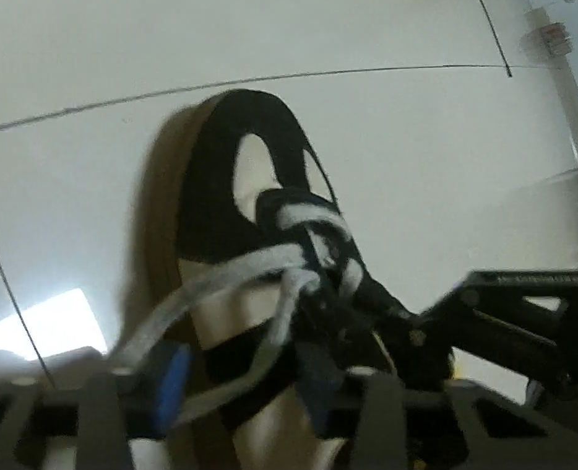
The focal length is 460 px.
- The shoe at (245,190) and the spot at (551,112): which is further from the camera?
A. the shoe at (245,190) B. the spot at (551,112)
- B
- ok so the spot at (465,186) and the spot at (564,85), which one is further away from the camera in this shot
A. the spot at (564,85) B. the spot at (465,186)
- A
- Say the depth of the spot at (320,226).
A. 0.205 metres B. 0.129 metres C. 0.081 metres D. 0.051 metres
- A
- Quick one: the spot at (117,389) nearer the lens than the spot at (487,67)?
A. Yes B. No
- A
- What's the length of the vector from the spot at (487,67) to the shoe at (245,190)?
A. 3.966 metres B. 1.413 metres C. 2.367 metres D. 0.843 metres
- D
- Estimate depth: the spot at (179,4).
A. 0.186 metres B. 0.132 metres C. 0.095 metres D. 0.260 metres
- D
